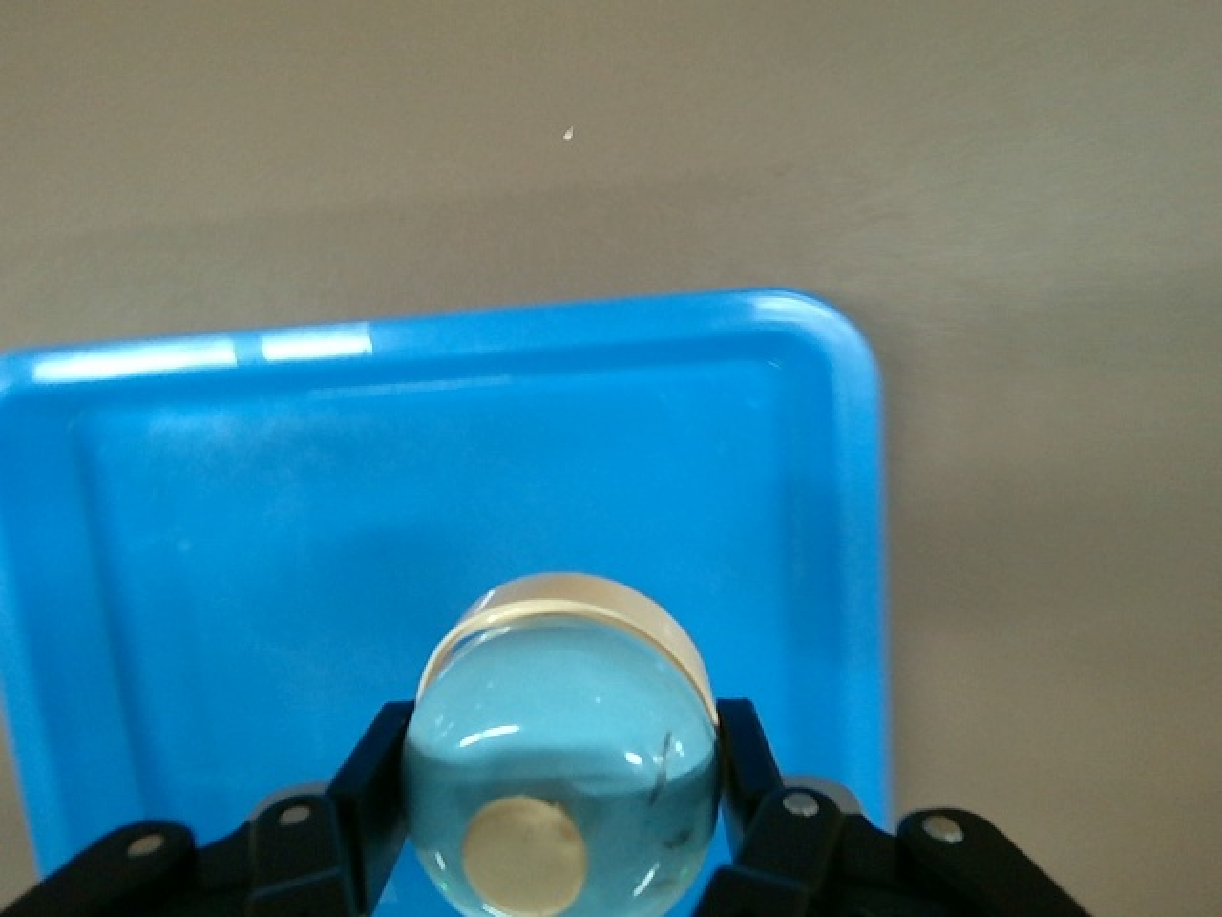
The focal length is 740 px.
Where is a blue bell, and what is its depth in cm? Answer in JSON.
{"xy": [562, 755], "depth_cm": 11.9}
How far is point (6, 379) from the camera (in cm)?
26.3
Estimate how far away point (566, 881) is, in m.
0.112
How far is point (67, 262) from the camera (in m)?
0.284
